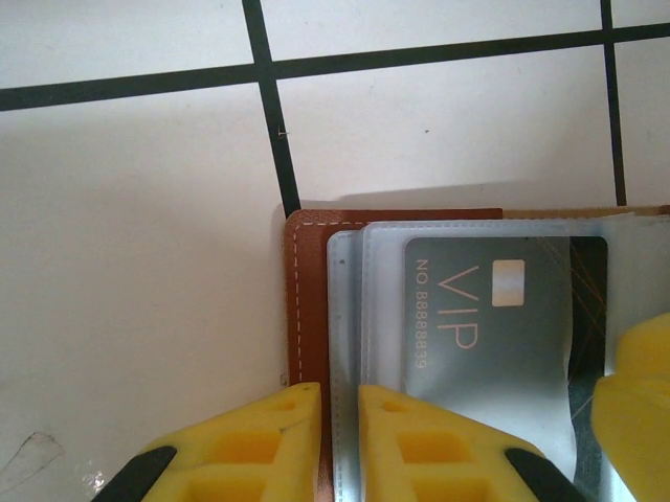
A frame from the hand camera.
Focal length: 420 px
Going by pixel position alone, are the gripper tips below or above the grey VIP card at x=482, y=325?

Below.

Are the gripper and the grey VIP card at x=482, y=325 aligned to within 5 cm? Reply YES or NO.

YES.

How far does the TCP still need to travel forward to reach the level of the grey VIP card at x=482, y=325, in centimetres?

0.8

